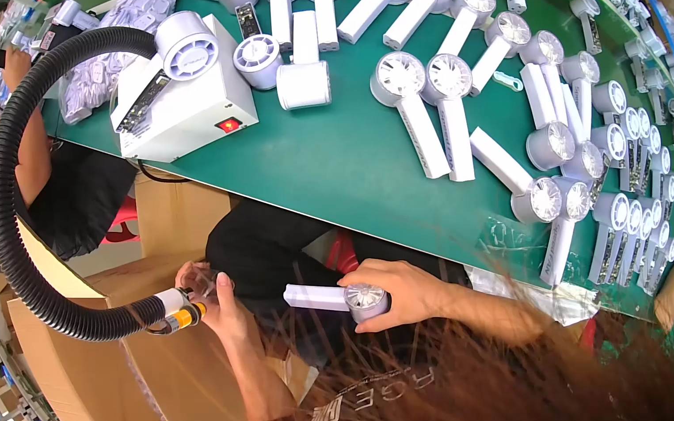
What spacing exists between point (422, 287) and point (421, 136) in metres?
0.18

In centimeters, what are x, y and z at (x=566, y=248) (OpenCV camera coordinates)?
(32.2, 4.8, 27.8)

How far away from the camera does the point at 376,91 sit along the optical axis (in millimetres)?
310

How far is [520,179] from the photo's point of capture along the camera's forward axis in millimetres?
275

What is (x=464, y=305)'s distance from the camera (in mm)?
327

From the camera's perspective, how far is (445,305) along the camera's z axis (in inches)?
12.67

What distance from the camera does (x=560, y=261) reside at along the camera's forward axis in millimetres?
281

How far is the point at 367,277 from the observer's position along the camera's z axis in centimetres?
33.5

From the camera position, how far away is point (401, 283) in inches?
12.54

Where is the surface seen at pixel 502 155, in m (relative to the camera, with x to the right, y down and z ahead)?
(0.199, -0.068, 0.281)

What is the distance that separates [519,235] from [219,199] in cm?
67.8

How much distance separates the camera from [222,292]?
0.31 metres

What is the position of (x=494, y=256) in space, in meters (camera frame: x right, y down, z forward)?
(0.215, 0.060, 0.324)

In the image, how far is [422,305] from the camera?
0.31 meters
